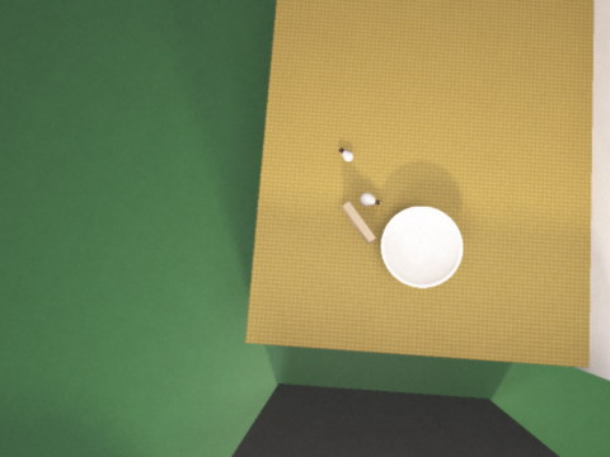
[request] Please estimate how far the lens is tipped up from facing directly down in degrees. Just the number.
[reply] 8
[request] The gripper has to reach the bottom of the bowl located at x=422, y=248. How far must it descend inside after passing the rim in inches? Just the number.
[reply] 2.6
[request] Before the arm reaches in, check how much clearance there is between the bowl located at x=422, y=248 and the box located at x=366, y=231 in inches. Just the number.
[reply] 0.5
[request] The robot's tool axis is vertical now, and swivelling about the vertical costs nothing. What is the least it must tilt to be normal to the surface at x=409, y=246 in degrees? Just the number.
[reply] 1
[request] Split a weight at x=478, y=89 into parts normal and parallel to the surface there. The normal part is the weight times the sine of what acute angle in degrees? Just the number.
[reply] 90
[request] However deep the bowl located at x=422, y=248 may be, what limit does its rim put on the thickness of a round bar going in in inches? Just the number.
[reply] 6.1
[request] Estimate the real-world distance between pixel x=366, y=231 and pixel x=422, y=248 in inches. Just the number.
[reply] 5.6
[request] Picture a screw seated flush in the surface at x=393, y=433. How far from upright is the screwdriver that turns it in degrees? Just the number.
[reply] 90
